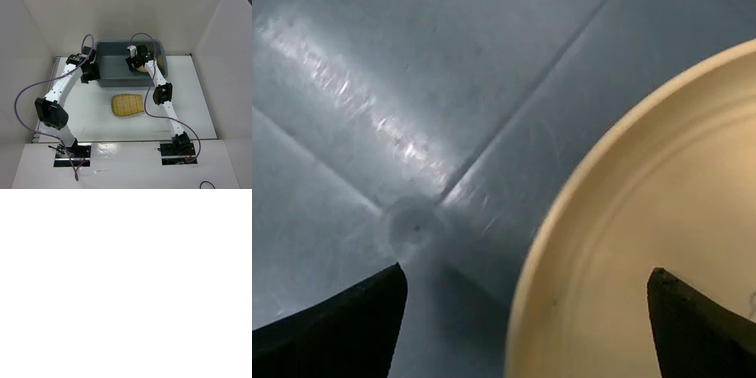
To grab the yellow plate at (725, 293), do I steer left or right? Right.
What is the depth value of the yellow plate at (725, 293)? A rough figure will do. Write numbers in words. Sixteen centimetres.
